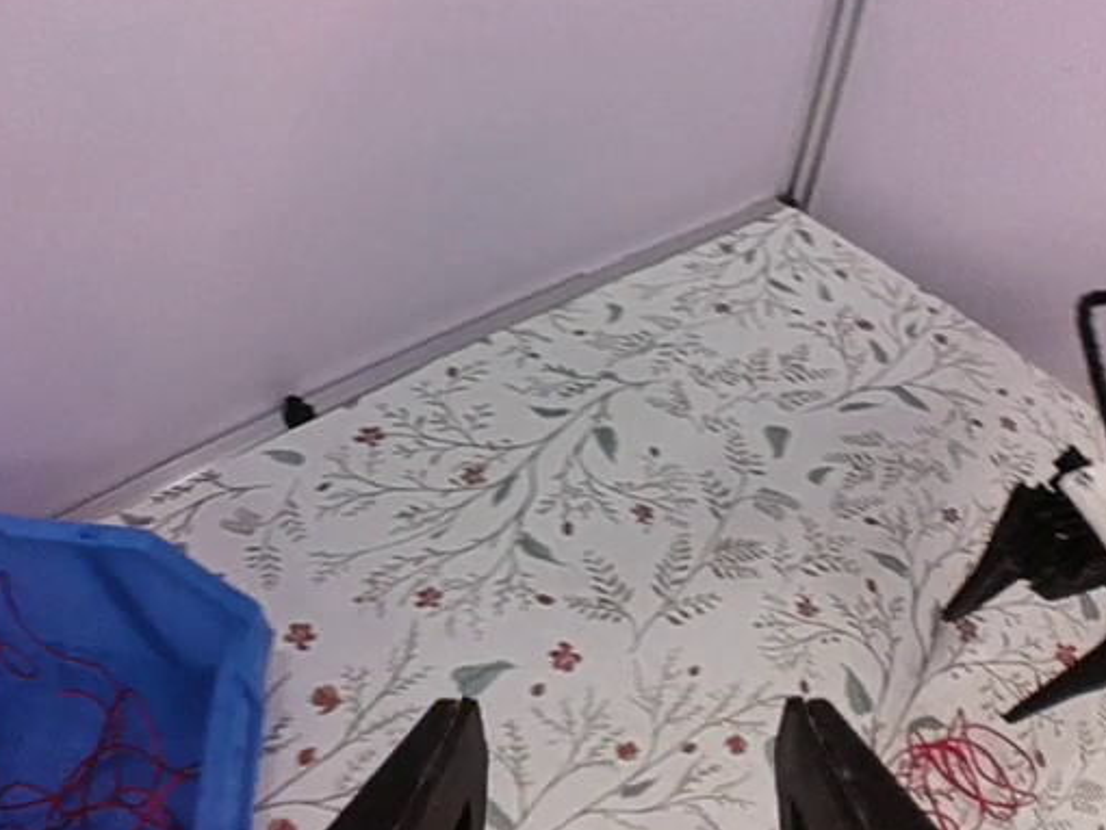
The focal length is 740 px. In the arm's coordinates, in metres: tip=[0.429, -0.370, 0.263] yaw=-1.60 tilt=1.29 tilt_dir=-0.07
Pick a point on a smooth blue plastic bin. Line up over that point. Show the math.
Smooth blue plastic bin: at (107, 594)
Where the gripper would land: below the picture
Gap right in the picture ≈ -0.219 m
Gap up in the picture ≈ 0.096 m
Picture right, in the arm's axes = (cos(yaw), sin(yaw)) = (cos(-1.60), sin(-1.60)) = (-0.029, -1.000)
Picture up, in the arm's axes = (-sin(yaw), cos(yaw)) = (1.000, -0.029)
Move = gap right × picture right + gap up × picture up = -0.219 × (-0.029, -1.000) + 0.096 × (1.000, -0.029) = (0.102, 0.216) m
Target = tip + move = (0.429, -0.370) + (0.102, 0.216) = (0.531, -0.154) m
Distance to move = √(0.102² + 0.216²) = 0.239 m
Lined up to begin with (within 0.02 m)? 0.239 ≥ 0.02, so no
